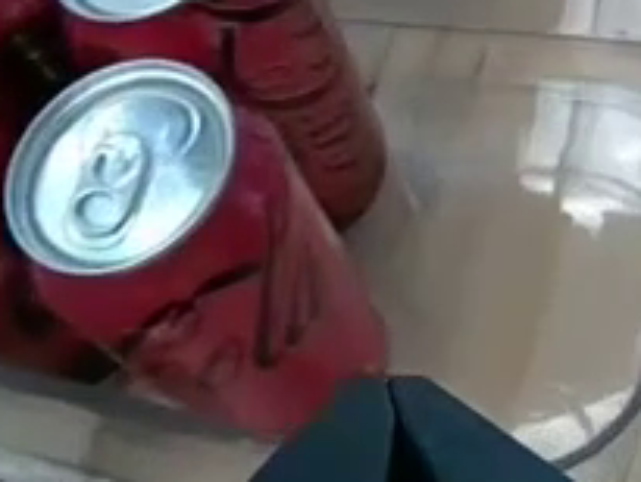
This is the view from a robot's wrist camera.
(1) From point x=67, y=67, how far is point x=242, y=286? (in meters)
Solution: 0.098 m
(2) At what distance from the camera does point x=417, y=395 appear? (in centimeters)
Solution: 10.0 cm
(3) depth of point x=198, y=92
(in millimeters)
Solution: 226 mm
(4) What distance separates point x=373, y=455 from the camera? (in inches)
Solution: 3.3 in
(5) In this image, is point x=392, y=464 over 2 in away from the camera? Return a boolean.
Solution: true
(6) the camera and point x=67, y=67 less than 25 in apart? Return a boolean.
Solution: true
